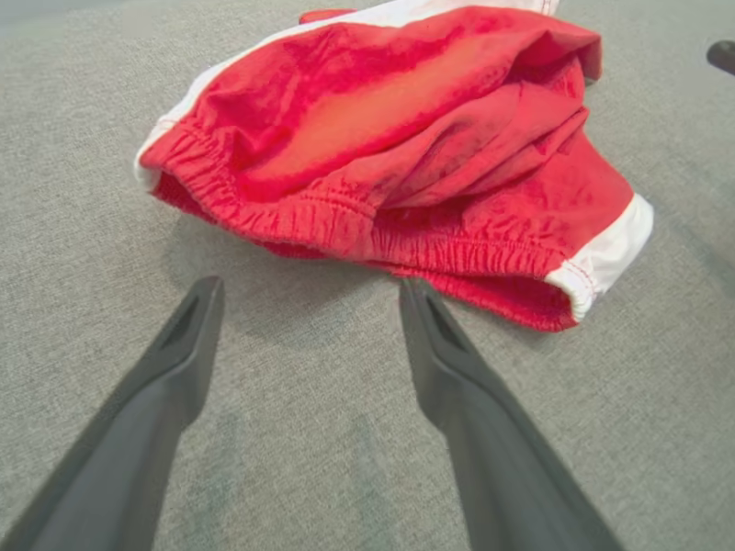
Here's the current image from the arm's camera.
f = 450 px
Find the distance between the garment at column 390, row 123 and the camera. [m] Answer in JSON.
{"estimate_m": 0.171}
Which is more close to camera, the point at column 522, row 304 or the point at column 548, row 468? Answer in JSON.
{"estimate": "point at column 548, row 468"}
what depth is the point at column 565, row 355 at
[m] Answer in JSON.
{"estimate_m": 0.202}
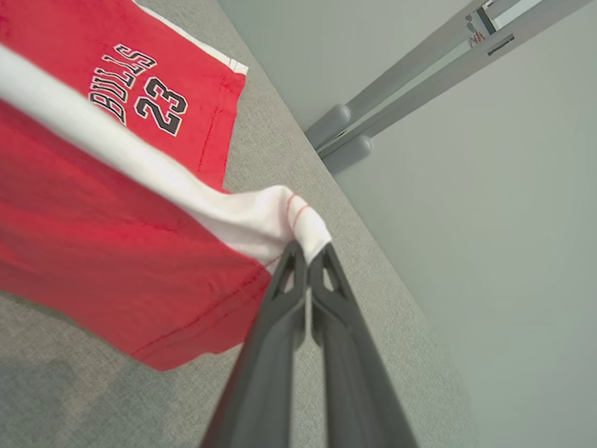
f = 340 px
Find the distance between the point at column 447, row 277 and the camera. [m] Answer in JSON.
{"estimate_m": 0.673}
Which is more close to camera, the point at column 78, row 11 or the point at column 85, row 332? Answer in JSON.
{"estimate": "point at column 85, row 332"}
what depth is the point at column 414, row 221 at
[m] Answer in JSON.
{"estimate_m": 0.655}
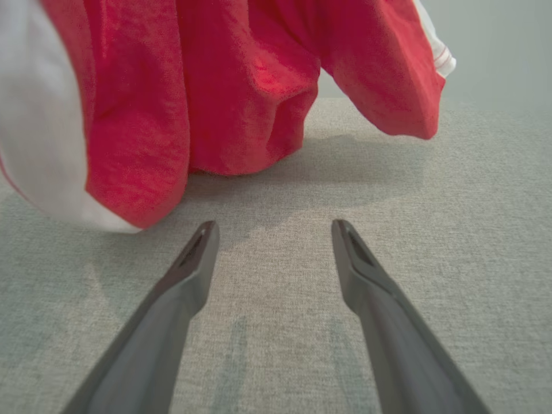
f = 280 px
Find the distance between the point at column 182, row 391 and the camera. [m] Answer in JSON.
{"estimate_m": 0.125}
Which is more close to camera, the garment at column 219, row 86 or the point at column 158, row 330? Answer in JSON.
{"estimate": "point at column 158, row 330"}
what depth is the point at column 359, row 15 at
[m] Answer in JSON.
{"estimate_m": 0.140}
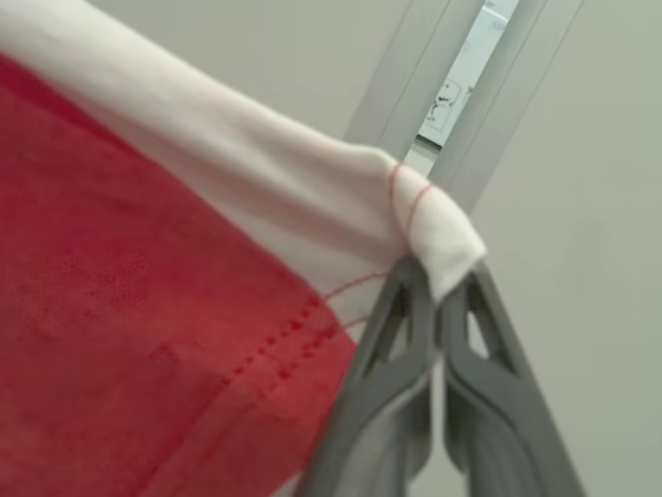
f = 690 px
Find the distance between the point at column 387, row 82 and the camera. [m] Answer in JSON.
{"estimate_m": 0.401}
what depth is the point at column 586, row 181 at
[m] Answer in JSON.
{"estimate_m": 0.390}
